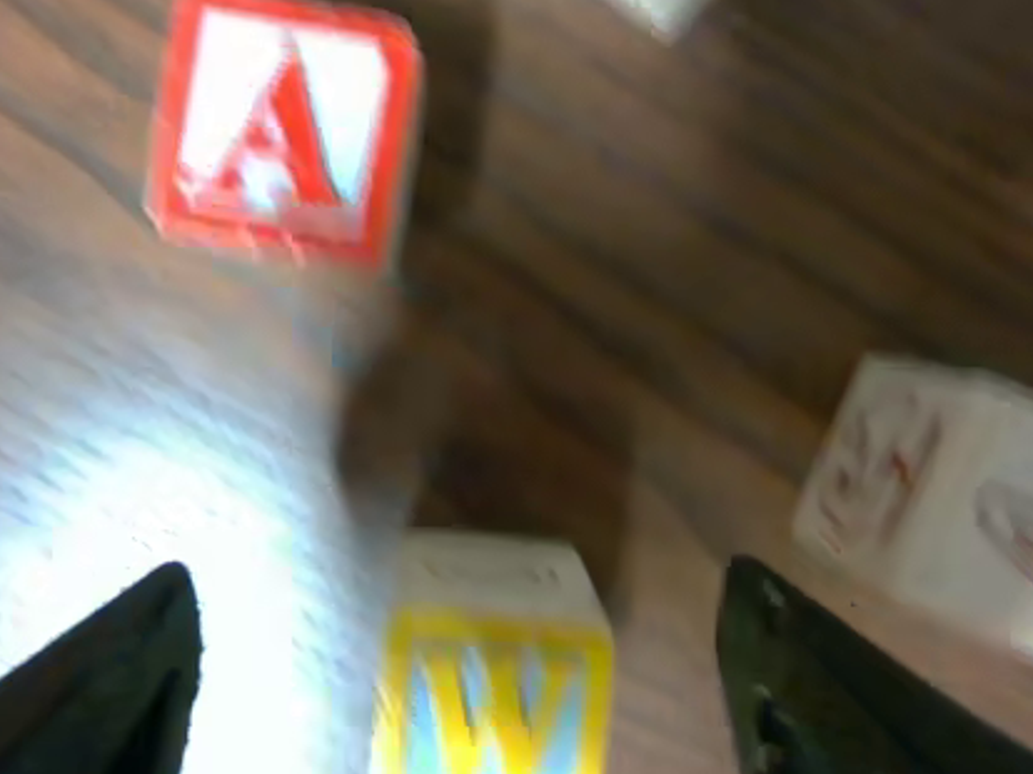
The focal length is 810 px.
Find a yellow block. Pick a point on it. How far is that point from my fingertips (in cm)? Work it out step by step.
Where the fingertips would meet: at (442, 630), depth ≈ 9.5 cm
Yellow block: at (497, 675), depth ≈ 10.4 cm
Forward = object depth - fingertip depth = 10.4 - 9.5 = 0.9 cm
Right of the fingertips ≈ 0.7 cm
Down from the fingertips ≈ 0.9 cm
Distance = sqrt(forward^2 + right^2 + down^2) = sqrt(0.9^2 + 0.7^2 + 0.9^2) = 1.5 cm
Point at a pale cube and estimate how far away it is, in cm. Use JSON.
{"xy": [986, 510], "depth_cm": 10.3}
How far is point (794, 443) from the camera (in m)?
0.132
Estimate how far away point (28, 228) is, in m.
0.128
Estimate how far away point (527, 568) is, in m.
0.121
